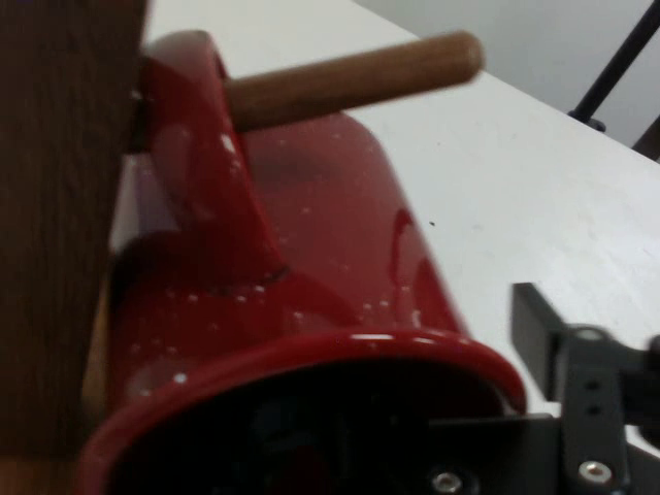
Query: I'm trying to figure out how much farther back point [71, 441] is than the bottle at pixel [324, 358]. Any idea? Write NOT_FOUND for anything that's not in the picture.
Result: NOT_FOUND
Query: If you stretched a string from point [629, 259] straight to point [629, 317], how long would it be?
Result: 2.1 in
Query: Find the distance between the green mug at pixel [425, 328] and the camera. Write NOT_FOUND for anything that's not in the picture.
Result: NOT_FOUND
